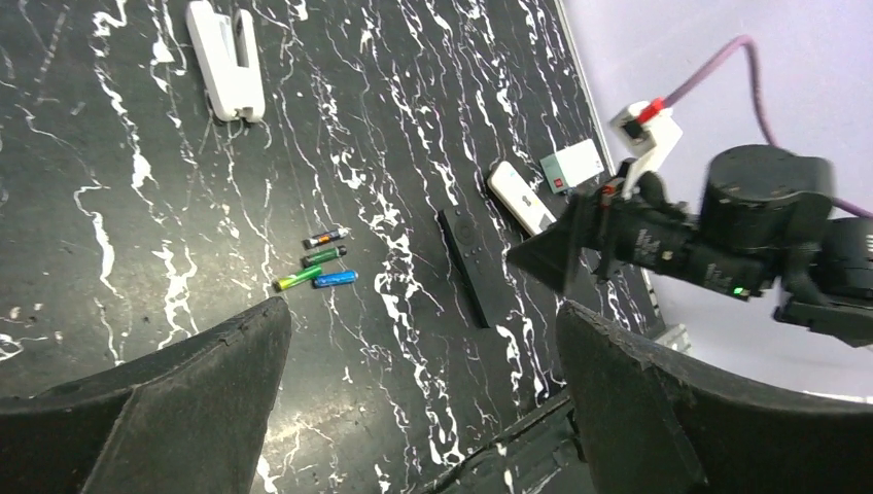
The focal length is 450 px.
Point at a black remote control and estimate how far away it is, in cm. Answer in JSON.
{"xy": [483, 275], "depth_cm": 54.8}
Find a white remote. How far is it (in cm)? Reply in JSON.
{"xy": [508, 184], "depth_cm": 58.2}
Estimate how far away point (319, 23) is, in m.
0.483
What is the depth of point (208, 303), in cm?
35.6
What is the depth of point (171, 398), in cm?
8.0
